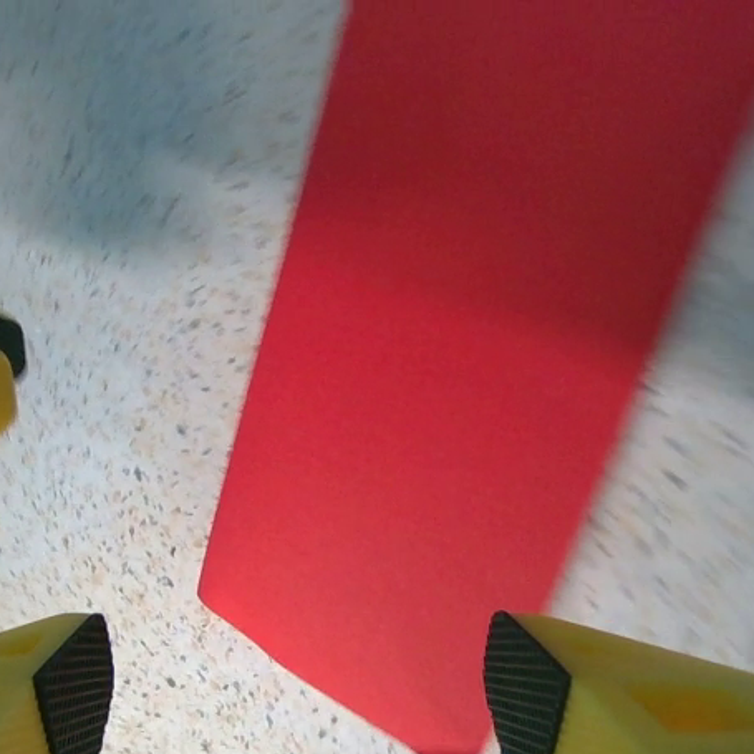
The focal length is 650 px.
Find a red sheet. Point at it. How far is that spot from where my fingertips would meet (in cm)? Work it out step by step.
Where the fingertips would meet: at (298, 645), depth ~ 9.3 cm
Red sheet: at (521, 156), depth ~ 15.0 cm
Ahead = object depth - fingertip depth = 15.0 - 9.3 = 5.7 cm
Right of the fingertips ~ 5.3 cm
Down from the fingertips ~ -9.2 cm
Straight-line distance = sqrt(ahead**2 + right**2 + down**2) = sqrt(5.7**2 + 5.3**2 + (-9.2)**2) = 12.1 cm
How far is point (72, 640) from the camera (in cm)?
7.9
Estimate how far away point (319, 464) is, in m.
0.187
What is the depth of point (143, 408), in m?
0.224
